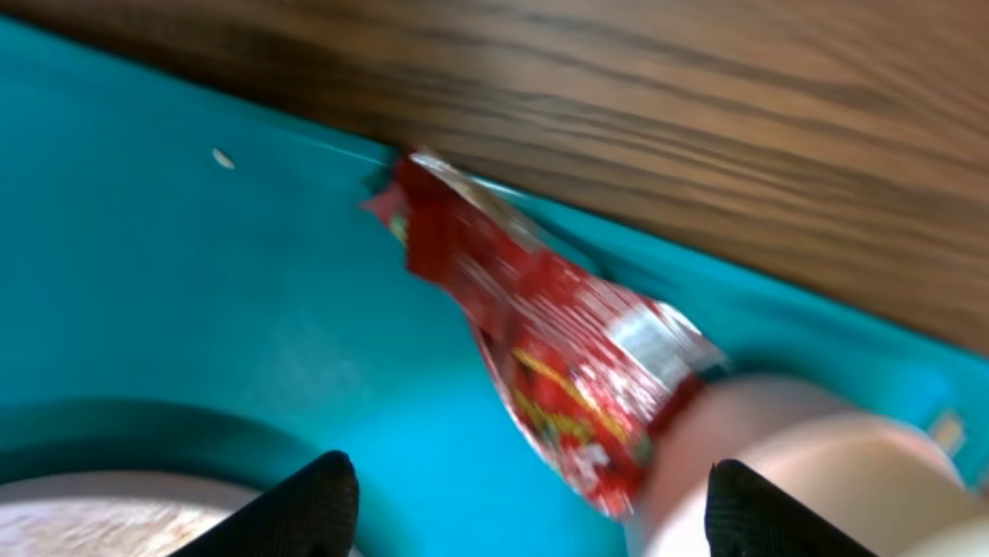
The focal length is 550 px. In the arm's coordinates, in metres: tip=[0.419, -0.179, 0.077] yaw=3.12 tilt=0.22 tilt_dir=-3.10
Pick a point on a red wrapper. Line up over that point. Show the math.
Red wrapper: at (594, 353)
Spot straight below the gripper: (484, 314)
Gap right in the picture ~ 0.033 m
Gap up in the picture ~ -0.016 m
Picture right, in the arm's axes = (cos(yaw), sin(yaw)) = (cos(3.12), sin(3.12)) = (-1.000, 0.022)
Picture up, in the arm's axes = (-sin(yaw), cos(yaw)) = (-0.022, -1.000)
Move = gap right * picture right + gap up * picture up = 0.033 * (-1.000, 0.022) + (-0.016) * (-0.022, -1.000) = (-0.033, 0.017) m
Goal = tip + move = (0.419, -0.179) + (-0.033, 0.017) = (0.386, -0.162) m
Distance to move = sqrt((-0.033)**2 + 0.017**2) = 0.037 m
Lined up before the move (within 0.02 m)? 0.037 >= 0.02, so no
